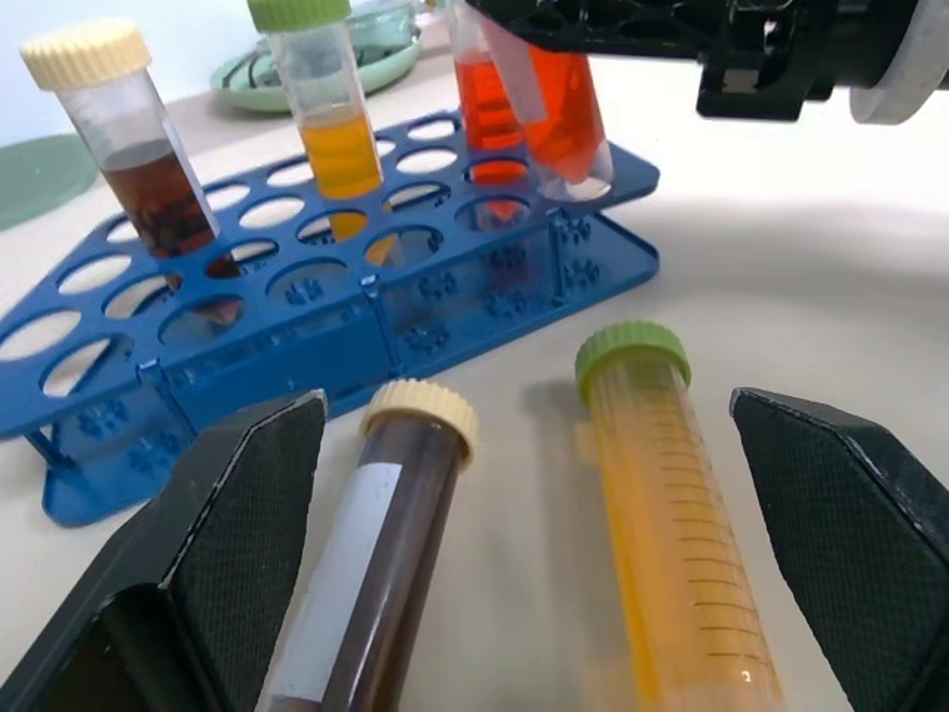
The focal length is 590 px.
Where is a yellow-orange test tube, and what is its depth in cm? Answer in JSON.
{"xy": [693, 626], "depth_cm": 12.2}
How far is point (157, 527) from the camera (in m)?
0.061
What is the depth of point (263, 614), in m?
0.073
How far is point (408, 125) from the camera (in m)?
0.291
